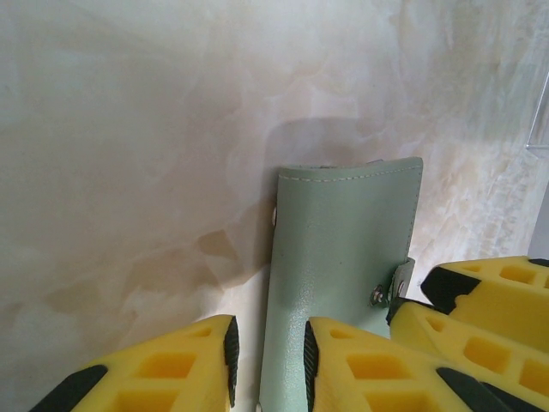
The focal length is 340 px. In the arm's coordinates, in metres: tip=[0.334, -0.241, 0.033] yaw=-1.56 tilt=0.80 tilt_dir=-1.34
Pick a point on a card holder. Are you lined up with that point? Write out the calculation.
Card holder: pixel (343, 249)
Spot straight below the gripper: (231, 306)
Gap right in the image ≈ 0.031 m
Gap up in the image ≈ 0.016 m
Image right, in the arm's axes = (cos(yaw), sin(yaw)) = (cos(-1.56), sin(-1.56)) = (0.011, -1.000)
Image up, in the arm's axes = (-sin(yaw), cos(yaw)) = (1.000, 0.011)
Move = gap right * image right + gap up * image up = 0.031 * (0.011, -1.000) + 0.016 * (1.000, 0.011) = (0.016, -0.031) m
Target = tip + move = (0.334, -0.241) + (0.016, -0.031) = (0.350, -0.272) m
Distance to move = sqrt(0.016^2 + (-0.031)^2) = 0.035 m
Lined up (within 0.02 m)? 0.035 >= 0.02, so no
